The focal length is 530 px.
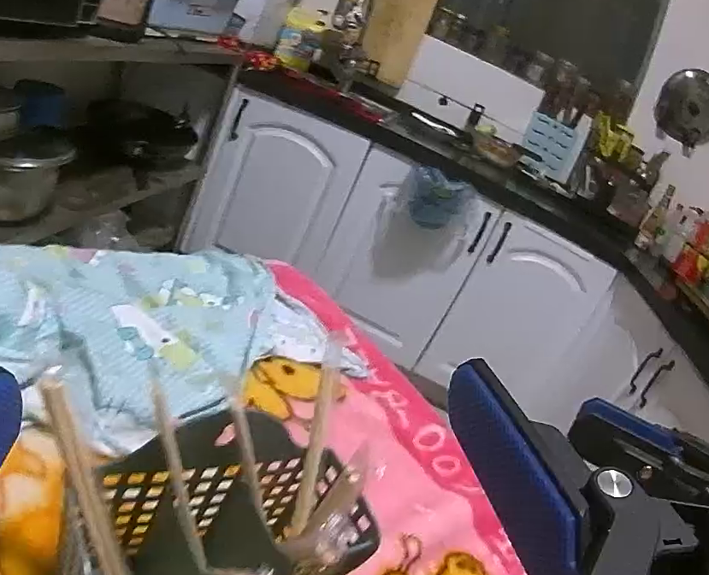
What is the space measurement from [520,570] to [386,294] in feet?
3.715

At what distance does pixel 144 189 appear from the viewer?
1.180 metres

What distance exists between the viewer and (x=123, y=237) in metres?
1.150

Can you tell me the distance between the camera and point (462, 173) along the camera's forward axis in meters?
1.400

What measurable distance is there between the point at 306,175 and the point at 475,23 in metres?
0.998

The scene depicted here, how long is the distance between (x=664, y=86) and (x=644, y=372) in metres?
1.205

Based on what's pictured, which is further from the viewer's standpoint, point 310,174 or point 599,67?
point 599,67

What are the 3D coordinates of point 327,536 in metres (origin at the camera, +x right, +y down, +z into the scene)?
(-0.007, 0.106, 0.208)

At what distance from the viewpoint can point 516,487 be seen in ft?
0.277

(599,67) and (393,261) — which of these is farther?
(599,67)

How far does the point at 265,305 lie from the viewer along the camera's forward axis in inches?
25.95

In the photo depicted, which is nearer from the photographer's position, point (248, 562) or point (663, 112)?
point (248, 562)

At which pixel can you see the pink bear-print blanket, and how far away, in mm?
(434, 448), 589 mm

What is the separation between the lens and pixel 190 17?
1104mm

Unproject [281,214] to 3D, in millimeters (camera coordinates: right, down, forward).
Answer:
(-212, -216, 1531)

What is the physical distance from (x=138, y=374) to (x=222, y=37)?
3.902ft

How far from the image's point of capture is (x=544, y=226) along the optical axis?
141.7 centimetres

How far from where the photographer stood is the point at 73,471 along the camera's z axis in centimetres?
21.8

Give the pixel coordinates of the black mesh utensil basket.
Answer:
(220, 530)
